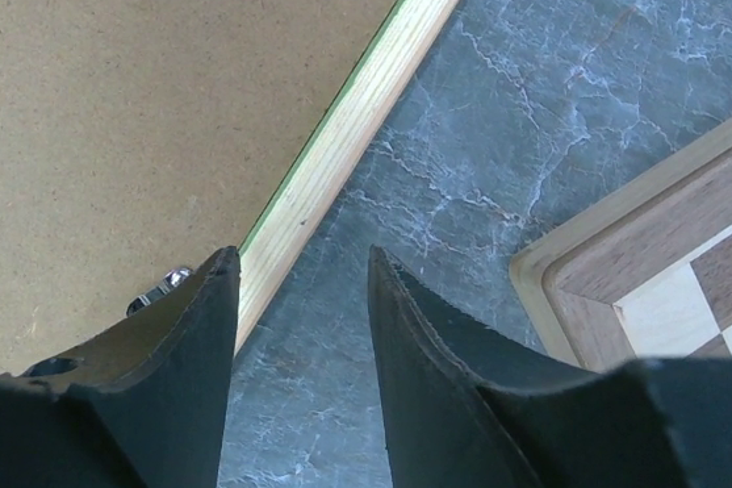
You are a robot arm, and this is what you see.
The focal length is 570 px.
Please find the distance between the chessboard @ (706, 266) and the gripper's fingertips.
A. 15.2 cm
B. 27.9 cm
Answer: A
